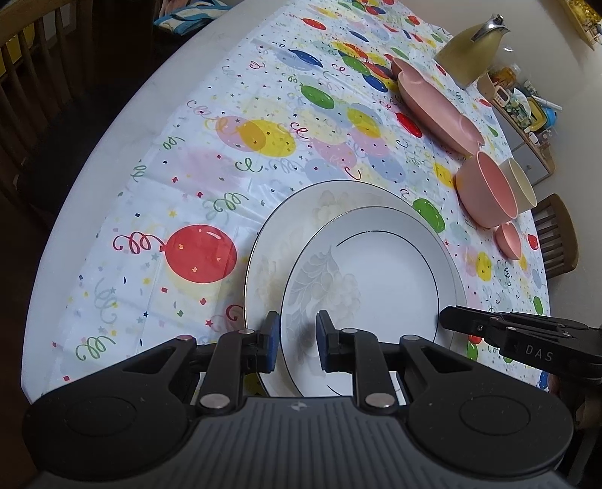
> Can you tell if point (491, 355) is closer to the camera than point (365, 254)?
Nope.
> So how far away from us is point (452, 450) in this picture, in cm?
Roughly 3.9cm.
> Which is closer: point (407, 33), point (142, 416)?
Point (142, 416).
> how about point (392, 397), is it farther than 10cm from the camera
Nope.
